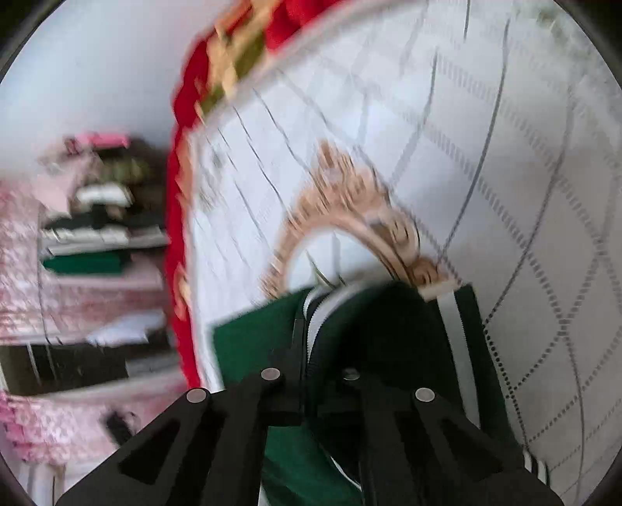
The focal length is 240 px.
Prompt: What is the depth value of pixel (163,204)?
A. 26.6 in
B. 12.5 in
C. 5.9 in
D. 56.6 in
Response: D

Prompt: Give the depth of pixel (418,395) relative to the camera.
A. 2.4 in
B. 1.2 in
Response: A

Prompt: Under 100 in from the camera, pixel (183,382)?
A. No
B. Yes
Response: B

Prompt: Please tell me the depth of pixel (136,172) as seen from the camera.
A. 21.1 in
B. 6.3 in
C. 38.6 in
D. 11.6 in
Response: C

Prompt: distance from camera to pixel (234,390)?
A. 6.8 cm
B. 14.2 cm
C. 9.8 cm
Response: A

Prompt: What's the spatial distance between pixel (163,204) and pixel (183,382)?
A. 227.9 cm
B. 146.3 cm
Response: B

